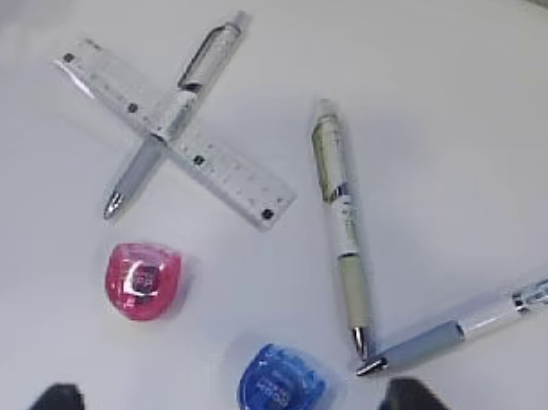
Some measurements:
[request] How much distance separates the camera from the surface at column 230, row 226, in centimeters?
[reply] From the viewpoint of this photo, the surface at column 230, row 226 is 48.4 cm away.
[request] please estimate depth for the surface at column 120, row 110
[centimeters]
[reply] From where the picture was taken, the surface at column 120, row 110 is about 50.5 cm away.
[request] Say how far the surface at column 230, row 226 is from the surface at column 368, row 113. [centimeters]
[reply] A straight line from the surface at column 230, row 226 to the surface at column 368, row 113 would be 10.1 cm long.
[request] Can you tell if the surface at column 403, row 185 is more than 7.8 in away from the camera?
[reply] yes
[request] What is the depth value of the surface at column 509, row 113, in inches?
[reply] From the viewpoint of this photo, the surface at column 509, row 113 is 19.4 in away.
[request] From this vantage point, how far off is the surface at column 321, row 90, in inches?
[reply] The distance from the camera to the surface at column 321, row 90 is 20.1 in.
